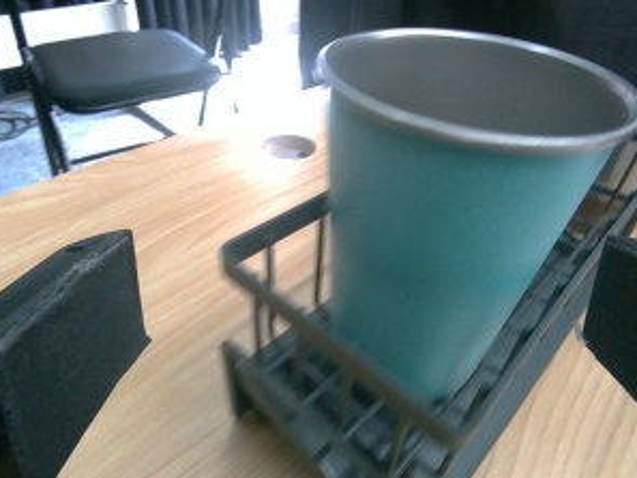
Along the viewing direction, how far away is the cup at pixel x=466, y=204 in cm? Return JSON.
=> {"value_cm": 10.8}
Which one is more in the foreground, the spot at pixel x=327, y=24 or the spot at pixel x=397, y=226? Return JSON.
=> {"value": "spot at pixel x=397, y=226"}
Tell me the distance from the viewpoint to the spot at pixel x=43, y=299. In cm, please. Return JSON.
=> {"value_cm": 6.4}
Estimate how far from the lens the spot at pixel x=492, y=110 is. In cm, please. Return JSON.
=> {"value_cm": 16.3}
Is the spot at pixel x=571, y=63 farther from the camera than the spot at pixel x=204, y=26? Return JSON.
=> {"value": false}
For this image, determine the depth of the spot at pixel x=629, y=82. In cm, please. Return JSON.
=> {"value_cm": 108.7}
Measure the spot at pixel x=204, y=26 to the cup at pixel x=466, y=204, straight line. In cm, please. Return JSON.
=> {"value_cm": 236.4}
